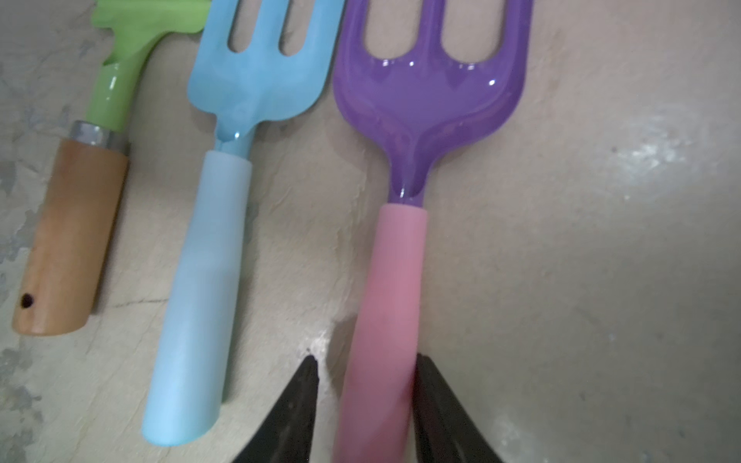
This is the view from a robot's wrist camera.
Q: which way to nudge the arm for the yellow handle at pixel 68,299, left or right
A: left
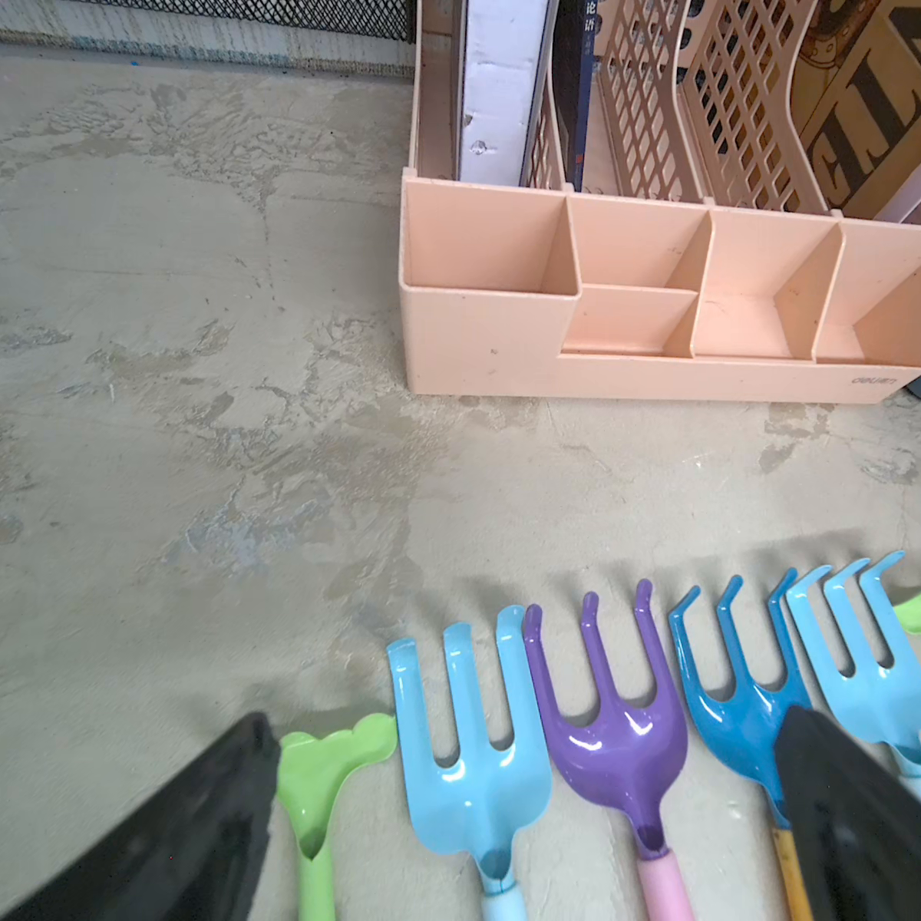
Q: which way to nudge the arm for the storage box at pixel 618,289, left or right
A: right
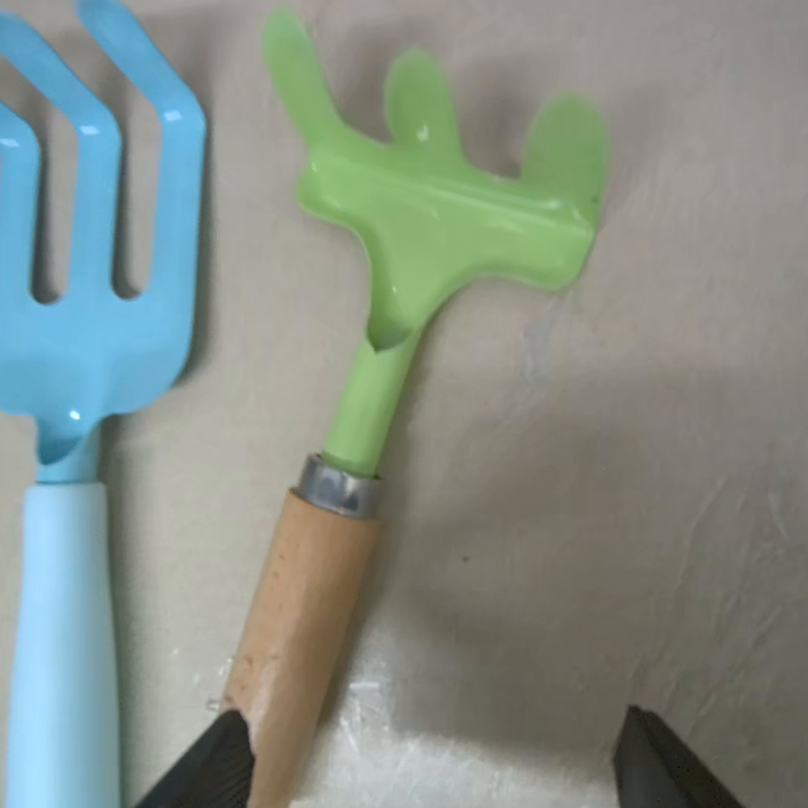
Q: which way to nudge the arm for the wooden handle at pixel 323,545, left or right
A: left
